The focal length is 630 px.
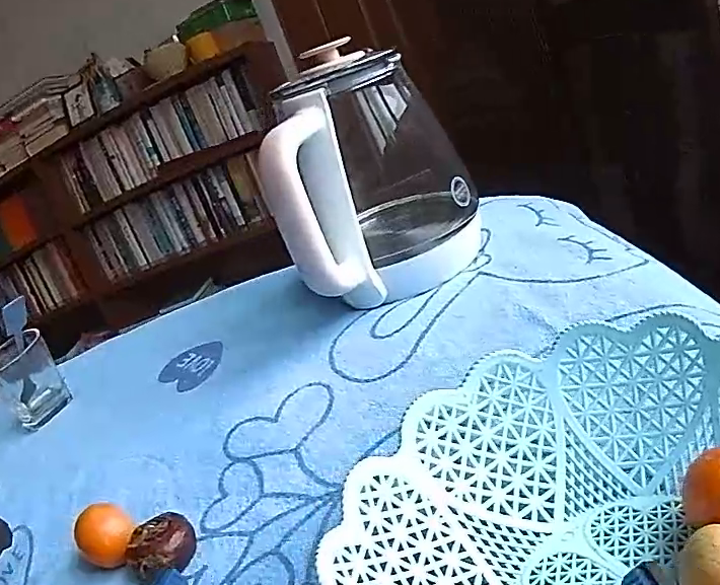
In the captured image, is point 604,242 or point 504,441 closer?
point 504,441

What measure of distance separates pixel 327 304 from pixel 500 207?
0.629ft

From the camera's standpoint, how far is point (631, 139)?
1204 mm

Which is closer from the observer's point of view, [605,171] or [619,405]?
[619,405]

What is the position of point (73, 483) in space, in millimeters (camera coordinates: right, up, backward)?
(-207, -127, -396)

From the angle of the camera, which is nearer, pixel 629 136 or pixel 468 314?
pixel 468 314

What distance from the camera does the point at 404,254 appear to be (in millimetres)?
473

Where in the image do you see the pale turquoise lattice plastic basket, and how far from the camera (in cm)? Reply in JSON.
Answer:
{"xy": [457, 554], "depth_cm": 22.1}

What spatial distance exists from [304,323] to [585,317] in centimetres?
22.9

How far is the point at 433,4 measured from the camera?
1.716 meters

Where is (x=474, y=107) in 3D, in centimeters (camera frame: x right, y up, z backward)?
(33.5, 56.9, -182.2)

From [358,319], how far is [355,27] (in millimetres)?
1545

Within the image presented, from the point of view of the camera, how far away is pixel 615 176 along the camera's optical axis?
1319 millimetres

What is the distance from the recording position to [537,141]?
182.7 centimetres

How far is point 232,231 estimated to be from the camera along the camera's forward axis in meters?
1.890

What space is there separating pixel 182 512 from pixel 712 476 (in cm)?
27.6

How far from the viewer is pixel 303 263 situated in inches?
16.91

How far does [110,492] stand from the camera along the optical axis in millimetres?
371
